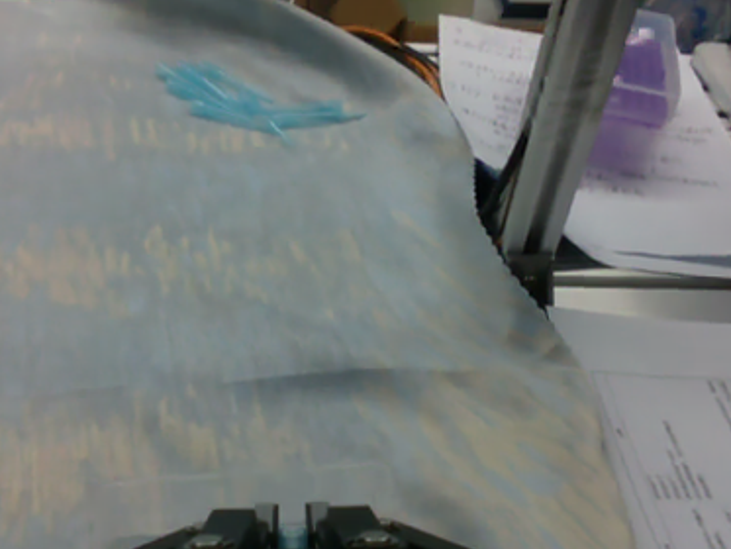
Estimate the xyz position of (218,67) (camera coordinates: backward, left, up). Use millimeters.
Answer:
(-681, 114, 160)

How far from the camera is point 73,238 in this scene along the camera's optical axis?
1.702ft

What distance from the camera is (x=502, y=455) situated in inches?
17.05

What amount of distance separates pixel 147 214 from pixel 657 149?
1.227 feet

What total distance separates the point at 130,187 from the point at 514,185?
0.24m

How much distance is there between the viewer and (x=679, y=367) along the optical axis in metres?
0.50

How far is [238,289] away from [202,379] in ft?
0.23

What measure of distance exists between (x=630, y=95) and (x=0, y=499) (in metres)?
0.47

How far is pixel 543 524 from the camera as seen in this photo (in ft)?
1.33

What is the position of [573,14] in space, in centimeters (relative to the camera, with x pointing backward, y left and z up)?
(-41.2, -9.4, 11.8)

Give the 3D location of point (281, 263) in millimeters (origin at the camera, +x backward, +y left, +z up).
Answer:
(-523, 50, 6)

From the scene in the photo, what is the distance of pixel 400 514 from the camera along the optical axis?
403 mm

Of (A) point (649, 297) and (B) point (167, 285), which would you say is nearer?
(B) point (167, 285)

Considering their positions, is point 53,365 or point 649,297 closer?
point 53,365

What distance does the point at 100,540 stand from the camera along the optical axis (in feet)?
1.23

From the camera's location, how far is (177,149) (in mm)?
599

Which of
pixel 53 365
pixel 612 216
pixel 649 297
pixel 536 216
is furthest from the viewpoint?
pixel 612 216

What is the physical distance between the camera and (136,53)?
0.69 metres

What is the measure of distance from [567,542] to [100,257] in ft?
0.97

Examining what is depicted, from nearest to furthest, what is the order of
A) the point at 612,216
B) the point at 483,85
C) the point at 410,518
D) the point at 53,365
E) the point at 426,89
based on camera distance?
the point at 410,518 < the point at 53,365 < the point at 612,216 < the point at 426,89 < the point at 483,85

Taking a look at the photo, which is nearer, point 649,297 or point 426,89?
point 649,297

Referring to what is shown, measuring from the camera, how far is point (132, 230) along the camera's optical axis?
0.53 m

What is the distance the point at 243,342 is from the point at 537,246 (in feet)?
0.57
